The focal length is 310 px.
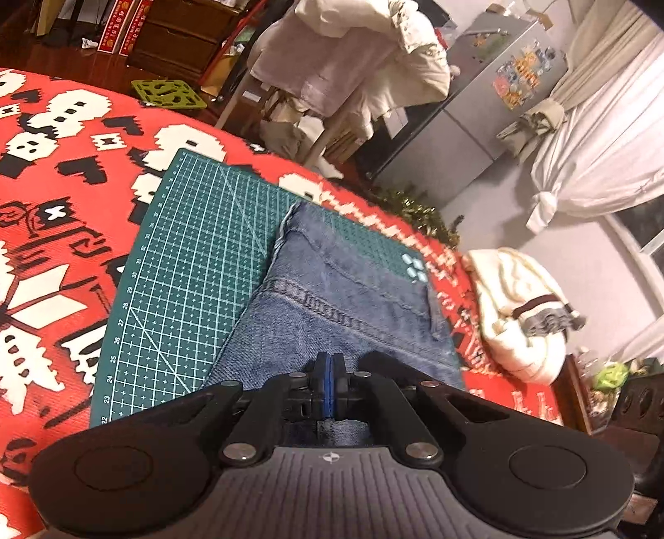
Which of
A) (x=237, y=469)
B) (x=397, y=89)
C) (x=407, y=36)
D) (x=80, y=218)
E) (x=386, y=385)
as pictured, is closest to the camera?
(x=237, y=469)

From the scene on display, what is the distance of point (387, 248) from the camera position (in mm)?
324

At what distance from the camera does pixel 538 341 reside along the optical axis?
0.326 metres

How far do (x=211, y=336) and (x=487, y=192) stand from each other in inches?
71.79

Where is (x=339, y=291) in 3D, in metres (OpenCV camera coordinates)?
(0.005, 0.001, 0.198)

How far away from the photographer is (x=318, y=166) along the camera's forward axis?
1260 millimetres

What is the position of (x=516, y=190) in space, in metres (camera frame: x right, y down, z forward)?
(1.017, -0.544, 1.415)

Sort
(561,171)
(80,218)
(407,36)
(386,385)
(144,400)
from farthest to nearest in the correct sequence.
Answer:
(561,171) → (407,36) → (80,218) → (144,400) → (386,385)

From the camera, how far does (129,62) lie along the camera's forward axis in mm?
1001

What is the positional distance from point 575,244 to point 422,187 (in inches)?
36.08

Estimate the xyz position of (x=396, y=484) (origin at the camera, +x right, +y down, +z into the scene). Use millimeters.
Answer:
(12, 36, 48)

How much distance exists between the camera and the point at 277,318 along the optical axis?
0.498ft

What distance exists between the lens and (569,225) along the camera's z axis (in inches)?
43.98

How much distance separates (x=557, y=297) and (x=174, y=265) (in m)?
0.462

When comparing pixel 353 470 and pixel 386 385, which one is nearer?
pixel 353 470

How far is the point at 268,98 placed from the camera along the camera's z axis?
142.0cm

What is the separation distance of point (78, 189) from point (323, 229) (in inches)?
7.24

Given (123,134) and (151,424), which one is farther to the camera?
(123,134)

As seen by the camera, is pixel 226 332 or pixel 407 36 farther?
pixel 407 36

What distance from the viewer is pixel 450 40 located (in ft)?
4.209

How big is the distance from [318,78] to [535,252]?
123.4 cm

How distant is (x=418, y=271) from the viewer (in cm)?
33.9

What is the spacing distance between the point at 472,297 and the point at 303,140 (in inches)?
45.13
